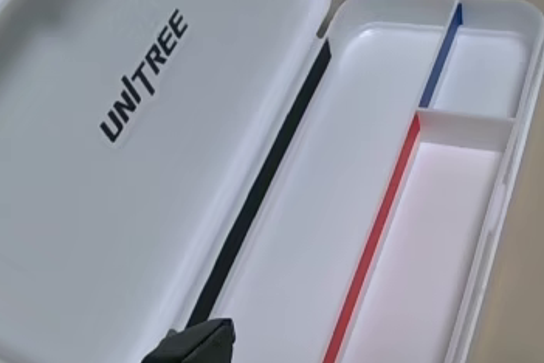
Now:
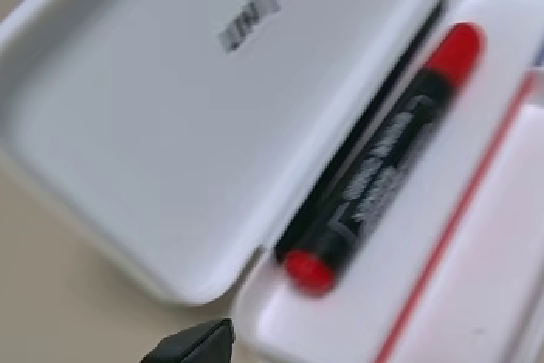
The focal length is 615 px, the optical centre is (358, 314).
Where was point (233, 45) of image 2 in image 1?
[111, 136]
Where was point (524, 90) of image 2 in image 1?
[414, 132]
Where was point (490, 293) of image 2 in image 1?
[405, 342]
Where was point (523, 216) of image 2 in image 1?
[428, 258]
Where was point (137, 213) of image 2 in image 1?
[33, 323]
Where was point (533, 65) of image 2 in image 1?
[420, 106]
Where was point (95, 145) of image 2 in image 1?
out of view
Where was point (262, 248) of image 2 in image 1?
[174, 330]
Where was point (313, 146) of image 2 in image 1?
[213, 217]
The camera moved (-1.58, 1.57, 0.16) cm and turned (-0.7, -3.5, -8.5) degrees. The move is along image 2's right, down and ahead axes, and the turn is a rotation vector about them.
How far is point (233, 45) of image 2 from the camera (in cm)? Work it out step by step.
Match in image 1: (111, 136)
Lens distortion: small
Without the rotation = (111, 136) rotated by (0.7, 3.5, 8.5) degrees = (181, 100)
Shift in y = 100 − 45 = 55 px
Pixels from centre = 100 − 314 = -214 px
Depth = (focal length × move down − pixels from centre × move ahead) ÷ shift = (615 × 1.57 − (-214) × 0.16) ÷ 55 = (965.55 − (-34.24)) ÷ 55 = 999.79 ÷ 55 = 18.2 cm
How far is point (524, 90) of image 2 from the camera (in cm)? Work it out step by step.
Match in image 1: (414, 132)
Lens distortion: small
Without the rotation = (414, 132) rotated by (0.7, 3.5, 8.5) degrees = (480, 135)
Shift in y = 135 − 90 = 45 px
Pixels from centre = 135 − 314 = -179 px
Depth = (focal length × move down − pixels from centre × move ahead) ÷ shift = (615 × 1.57 − (-179) × 0.16) ÷ 45 = (965.55 − (-28.64)) ÷ 45 = 994.19 ÷ 45 = 22.1 cm
